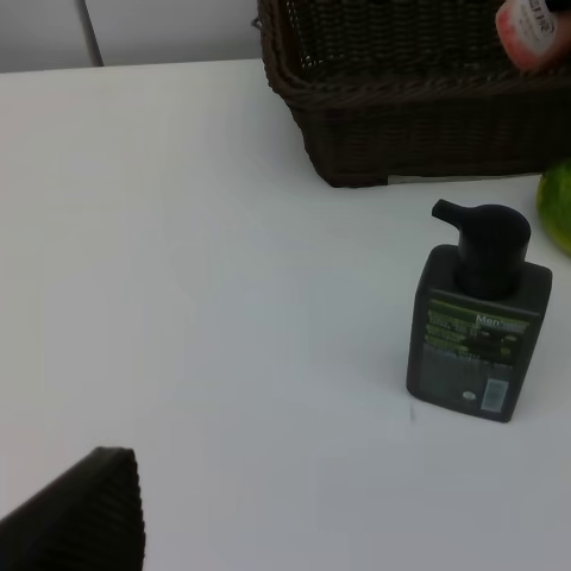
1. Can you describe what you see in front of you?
I see a white tabletop with a dark pump bottle standing on the right and a woven basket at the back. A pinkish-red item with a white label is in the basket, and part of something round and green shows at the right edge. A dark shape, probably part of my gripper, is in the lower left corner.
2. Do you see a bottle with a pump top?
Yes, there is one.
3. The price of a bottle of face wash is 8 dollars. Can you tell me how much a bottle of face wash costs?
A bottle of face wash costs 8 dollars.
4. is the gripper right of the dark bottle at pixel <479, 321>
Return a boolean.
False
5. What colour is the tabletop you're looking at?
White.
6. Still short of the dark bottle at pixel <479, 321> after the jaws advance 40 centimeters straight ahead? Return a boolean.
False
